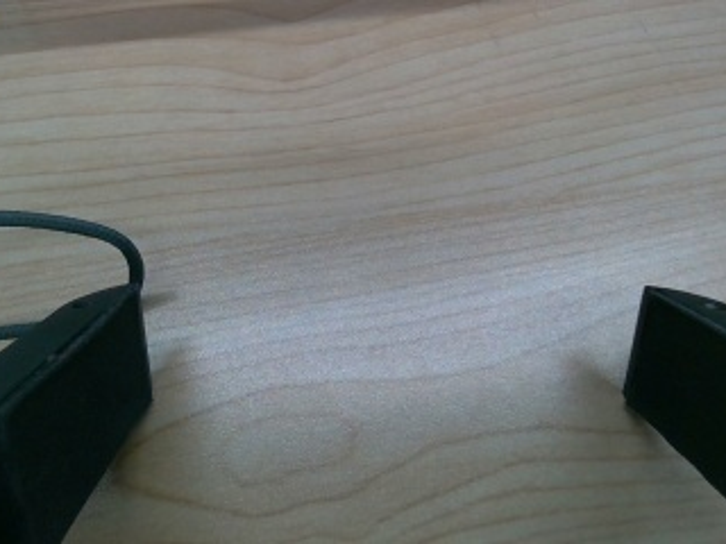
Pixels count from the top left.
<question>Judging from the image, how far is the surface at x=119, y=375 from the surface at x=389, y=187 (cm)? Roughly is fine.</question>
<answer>Estimated: 7 cm.</answer>
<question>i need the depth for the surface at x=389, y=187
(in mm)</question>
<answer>Its depth is about 120 mm.</answer>
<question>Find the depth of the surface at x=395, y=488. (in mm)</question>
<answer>90 mm.</answer>
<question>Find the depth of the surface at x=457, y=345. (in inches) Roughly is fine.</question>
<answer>Approximately 4 in.</answer>
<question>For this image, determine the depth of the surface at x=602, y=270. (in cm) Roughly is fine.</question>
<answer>Roughly 11 cm from the viewpoint.</answer>
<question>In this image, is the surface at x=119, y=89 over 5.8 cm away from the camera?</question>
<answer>Yes.</answer>
